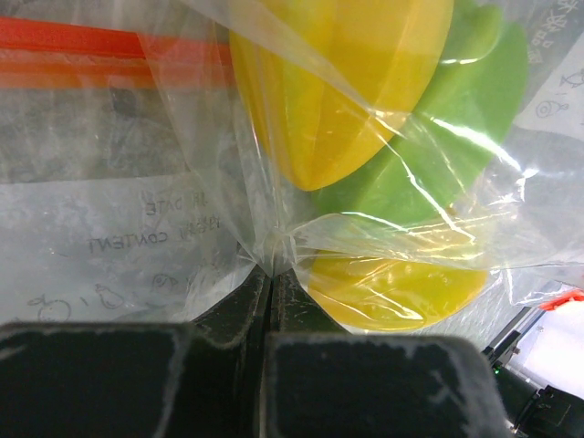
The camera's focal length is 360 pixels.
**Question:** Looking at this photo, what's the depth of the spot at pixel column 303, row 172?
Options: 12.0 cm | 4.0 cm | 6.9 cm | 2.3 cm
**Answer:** 12.0 cm

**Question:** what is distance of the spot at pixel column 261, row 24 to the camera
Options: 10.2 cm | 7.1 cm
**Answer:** 10.2 cm

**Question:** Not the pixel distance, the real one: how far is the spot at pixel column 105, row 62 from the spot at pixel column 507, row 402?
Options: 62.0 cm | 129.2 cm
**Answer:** 62.0 cm

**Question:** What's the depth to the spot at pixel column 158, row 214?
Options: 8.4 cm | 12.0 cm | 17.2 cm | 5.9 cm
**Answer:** 12.0 cm

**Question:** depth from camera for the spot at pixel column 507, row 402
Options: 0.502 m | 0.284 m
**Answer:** 0.502 m

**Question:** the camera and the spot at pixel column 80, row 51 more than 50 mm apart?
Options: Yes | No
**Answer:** Yes

